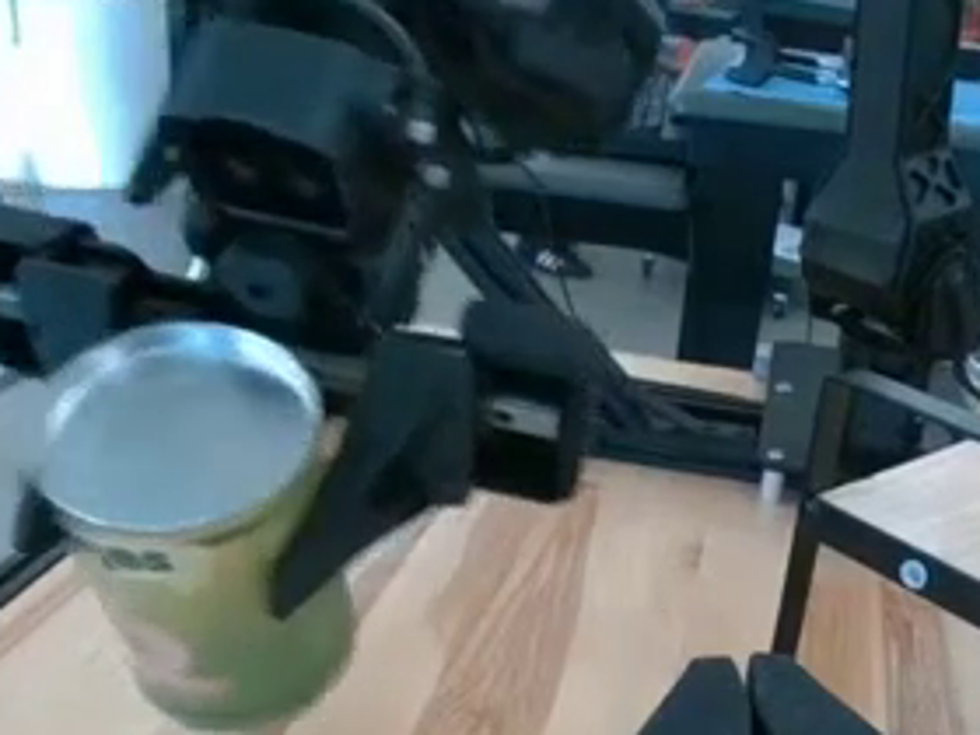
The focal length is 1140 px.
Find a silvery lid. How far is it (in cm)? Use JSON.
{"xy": [180, 418], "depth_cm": 27.3}
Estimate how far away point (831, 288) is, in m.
0.584
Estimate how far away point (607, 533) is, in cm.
57.8
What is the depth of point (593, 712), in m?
0.447
